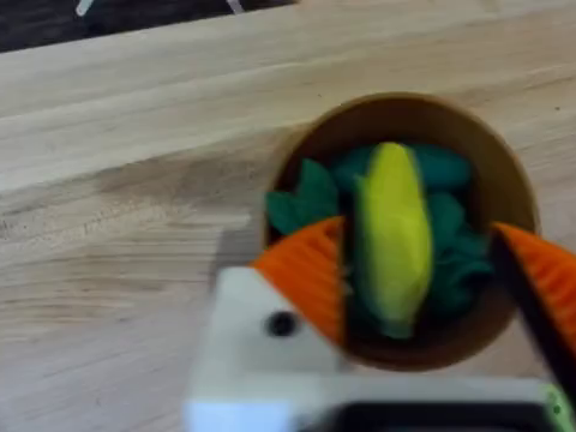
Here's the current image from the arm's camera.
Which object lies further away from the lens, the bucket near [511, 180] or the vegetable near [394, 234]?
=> The bucket
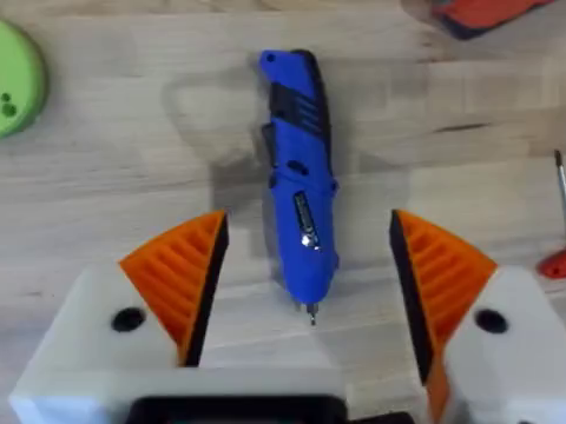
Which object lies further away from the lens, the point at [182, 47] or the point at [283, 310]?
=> The point at [283, 310]
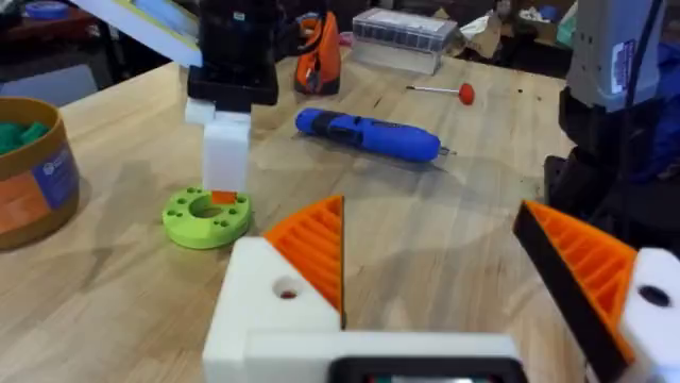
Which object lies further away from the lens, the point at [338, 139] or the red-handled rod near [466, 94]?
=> The red-handled rod near [466, 94]
